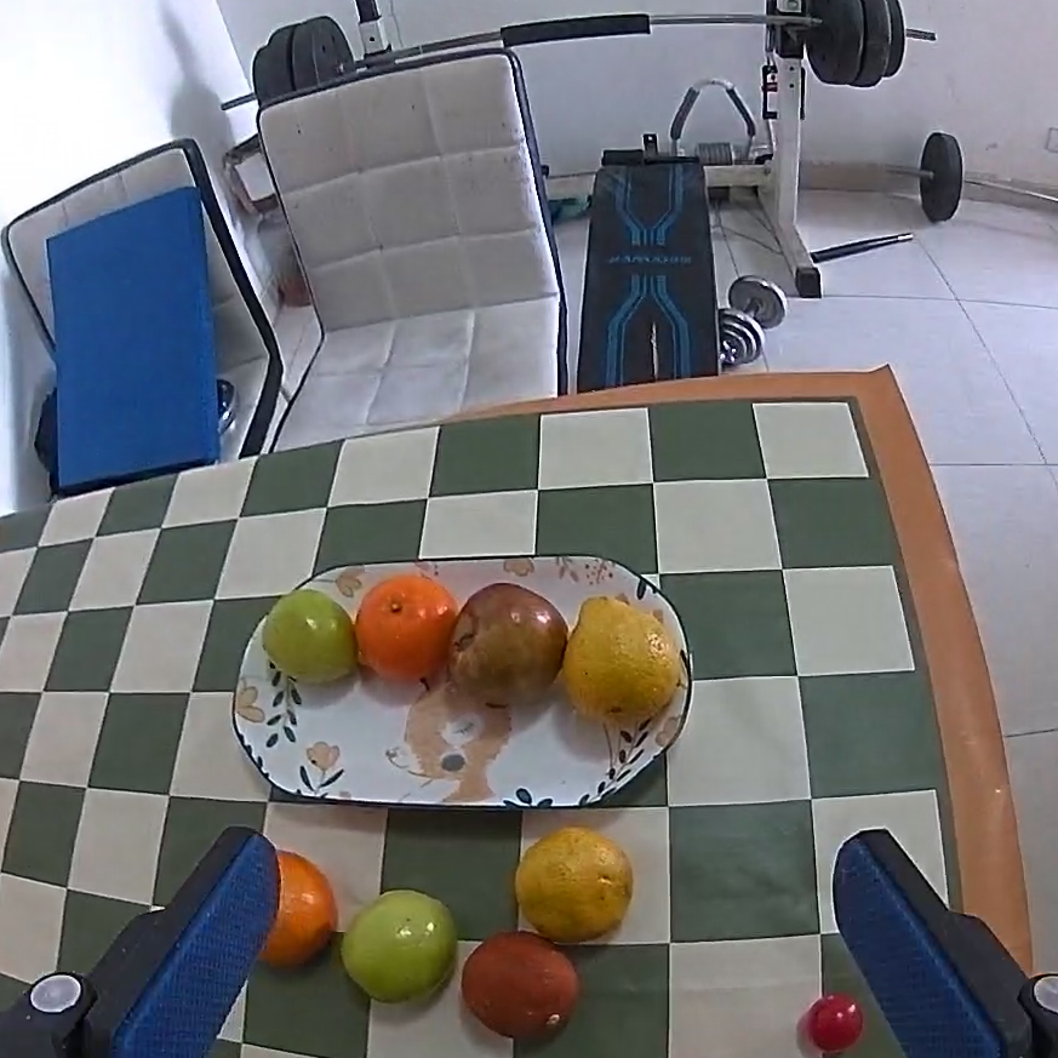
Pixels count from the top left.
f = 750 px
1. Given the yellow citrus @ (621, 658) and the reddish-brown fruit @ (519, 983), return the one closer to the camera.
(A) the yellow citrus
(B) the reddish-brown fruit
B
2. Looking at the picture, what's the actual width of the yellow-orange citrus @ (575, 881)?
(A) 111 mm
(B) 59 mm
B
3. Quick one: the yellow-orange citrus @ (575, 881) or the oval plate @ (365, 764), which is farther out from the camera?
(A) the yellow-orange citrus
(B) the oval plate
B
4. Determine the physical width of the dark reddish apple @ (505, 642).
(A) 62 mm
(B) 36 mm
A
